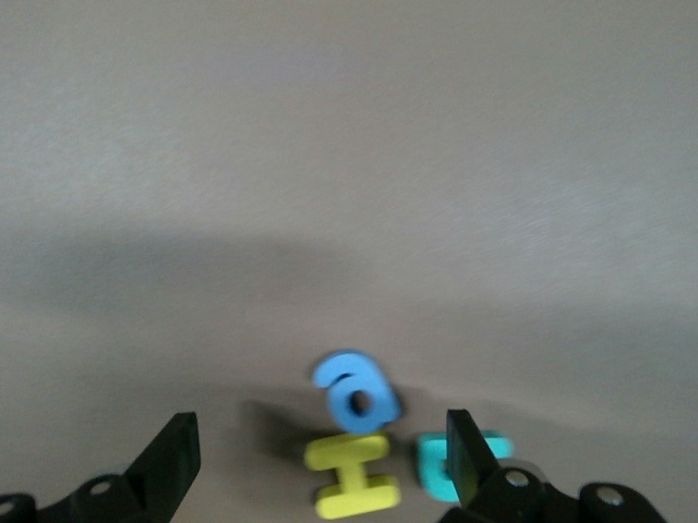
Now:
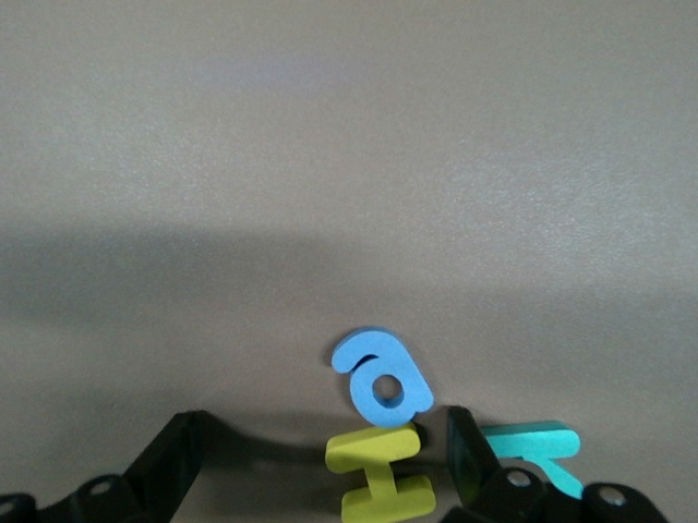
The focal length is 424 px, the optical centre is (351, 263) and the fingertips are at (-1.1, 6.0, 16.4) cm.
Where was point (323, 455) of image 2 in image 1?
[304, 455]
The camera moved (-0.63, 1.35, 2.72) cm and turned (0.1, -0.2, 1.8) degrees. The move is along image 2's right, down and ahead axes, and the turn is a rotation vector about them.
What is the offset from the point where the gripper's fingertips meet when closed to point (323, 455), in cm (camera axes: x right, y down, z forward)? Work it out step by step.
Same point in image 1: (304, 455)
Lens distortion: small, but there's too little parallax to triangulate reliably
Estimated depth ~ 14.8 cm
Right of the camera = (x - centre x) * depth / focal length = (323 - 351) * 14.8 / 424 = -1.0 cm
Down from the camera = (y - centre y) * depth / focal length = (455 - 263) * 14.8 / 424 = 6.7 cm
Offset = (right, down, depth) - fingertips = (-1.0, 6.7, 14.8) - (-1.1, 6.0, 16.4) = (0.1, 0.7, -1.6) cm
Would closing now pinch that exact spot? yes
